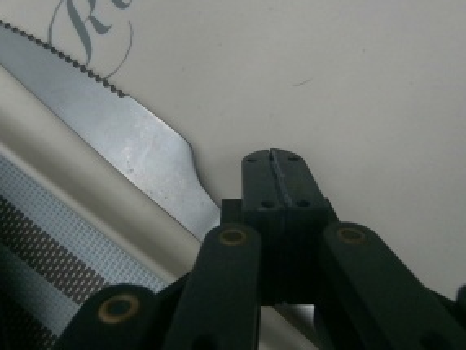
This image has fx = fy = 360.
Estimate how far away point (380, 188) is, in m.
0.115
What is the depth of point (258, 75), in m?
0.119
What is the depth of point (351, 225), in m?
0.075
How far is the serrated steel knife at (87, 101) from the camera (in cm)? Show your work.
Real size: about 1.8 cm
Endpoints: (69, 124), (105, 82)
Apparent size = sqrt((105 - 69)^2 + (124 - 82)^2) = 55 px
Depth = focal length * real size / apparent size = 360 * 1.8 / 55 = 11.8 cm
